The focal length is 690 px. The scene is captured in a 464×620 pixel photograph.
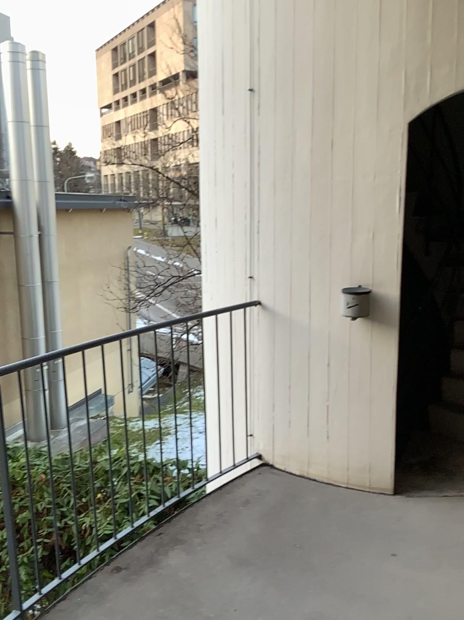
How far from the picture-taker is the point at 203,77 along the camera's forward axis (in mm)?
4471

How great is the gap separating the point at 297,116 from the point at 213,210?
85cm

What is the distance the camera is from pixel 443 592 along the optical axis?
2.81 metres

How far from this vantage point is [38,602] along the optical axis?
8.86 feet

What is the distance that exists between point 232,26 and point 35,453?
2696mm

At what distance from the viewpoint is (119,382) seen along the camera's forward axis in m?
3.25

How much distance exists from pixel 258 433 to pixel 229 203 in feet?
4.64

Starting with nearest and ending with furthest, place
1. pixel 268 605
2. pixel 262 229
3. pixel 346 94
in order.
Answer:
pixel 268 605 < pixel 346 94 < pixel 262 229

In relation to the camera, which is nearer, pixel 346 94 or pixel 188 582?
pixel 188 582

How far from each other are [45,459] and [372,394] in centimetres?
181

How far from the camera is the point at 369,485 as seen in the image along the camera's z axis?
380 cm

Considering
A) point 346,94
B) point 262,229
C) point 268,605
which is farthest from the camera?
point 262,229

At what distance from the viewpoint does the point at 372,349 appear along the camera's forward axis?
12.2ft

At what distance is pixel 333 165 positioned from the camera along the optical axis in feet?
12.0

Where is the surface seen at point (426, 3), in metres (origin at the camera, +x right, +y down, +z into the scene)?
(0.95, -1.50, 3.39)

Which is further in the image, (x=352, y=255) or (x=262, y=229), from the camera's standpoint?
(x=262, y=229)

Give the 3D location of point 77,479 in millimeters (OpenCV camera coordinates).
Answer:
(-673, 738, 2977)

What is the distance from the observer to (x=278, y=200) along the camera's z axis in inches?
153

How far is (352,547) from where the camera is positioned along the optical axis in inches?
125

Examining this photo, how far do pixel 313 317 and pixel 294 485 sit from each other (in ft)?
3.18

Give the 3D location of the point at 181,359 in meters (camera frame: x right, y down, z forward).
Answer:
(-0.27, 0.26, 3.64)

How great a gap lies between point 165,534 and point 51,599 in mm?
690
